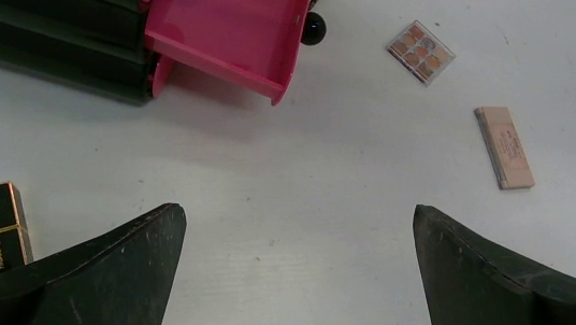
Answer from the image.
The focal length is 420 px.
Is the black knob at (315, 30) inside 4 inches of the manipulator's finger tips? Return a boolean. False
